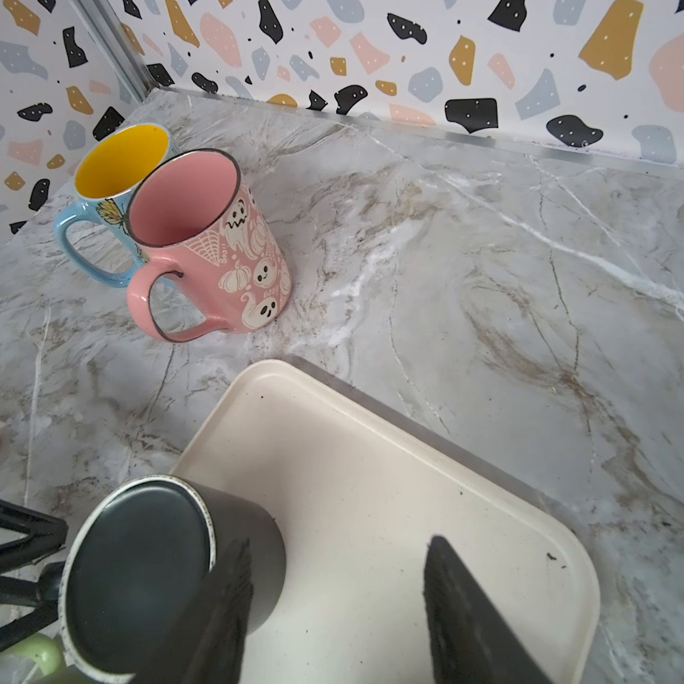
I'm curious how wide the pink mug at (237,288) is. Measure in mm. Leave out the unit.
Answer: 103
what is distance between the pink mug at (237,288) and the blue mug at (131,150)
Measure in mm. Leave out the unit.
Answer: 165
